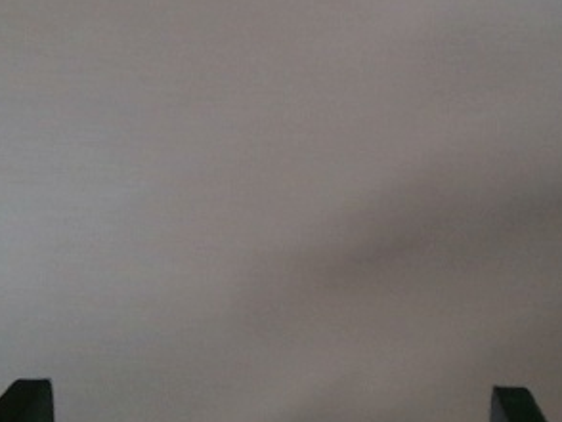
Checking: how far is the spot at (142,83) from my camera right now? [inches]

10.1 in

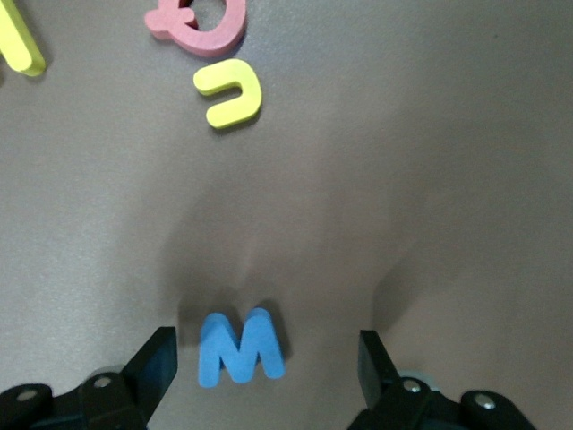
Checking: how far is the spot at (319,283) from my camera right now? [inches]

6.2 in

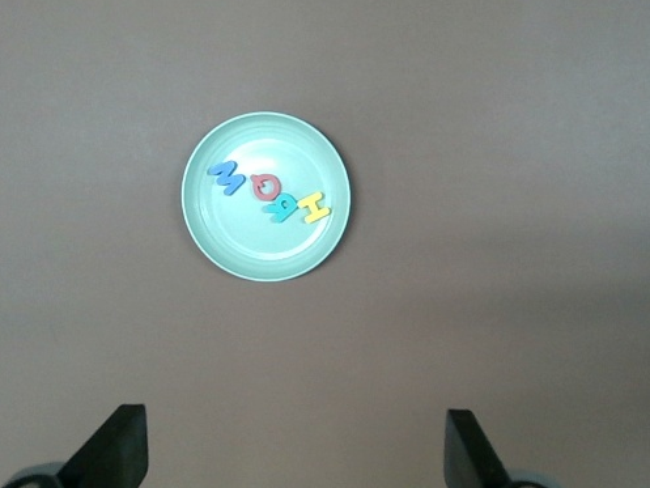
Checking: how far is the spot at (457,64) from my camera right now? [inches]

23.4 in

